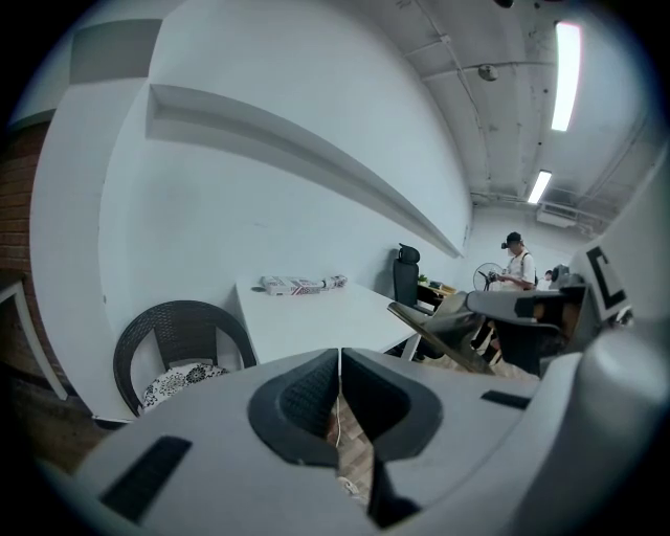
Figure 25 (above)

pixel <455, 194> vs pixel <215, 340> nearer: pixel <215, 340>
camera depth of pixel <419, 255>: 150 centimetres
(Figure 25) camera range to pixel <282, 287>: 68 centimetres
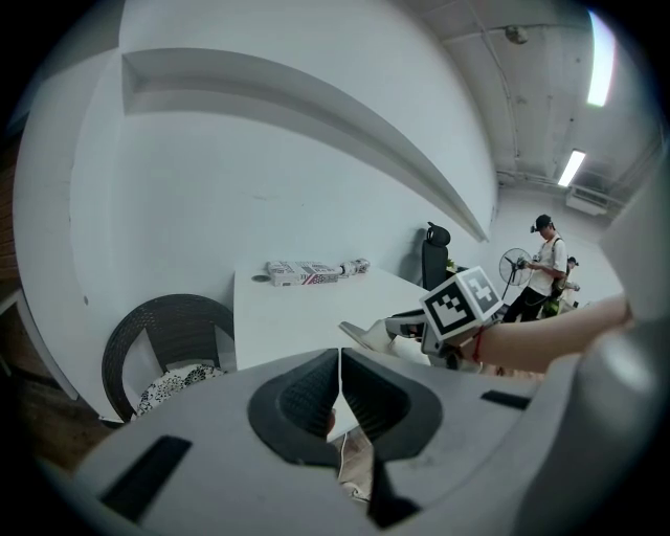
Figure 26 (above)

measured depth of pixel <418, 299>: 61 centimetres
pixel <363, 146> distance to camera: 70 centimetres
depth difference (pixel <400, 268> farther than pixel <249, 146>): 75 centimetres
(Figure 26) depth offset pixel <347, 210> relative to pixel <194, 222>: 34 centimetres
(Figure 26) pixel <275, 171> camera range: 53 centimetres
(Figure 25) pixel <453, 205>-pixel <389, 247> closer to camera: pixel <389, 247>
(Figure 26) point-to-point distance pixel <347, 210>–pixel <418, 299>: 54 centimetres
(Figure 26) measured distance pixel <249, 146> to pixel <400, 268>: 120 centimetres
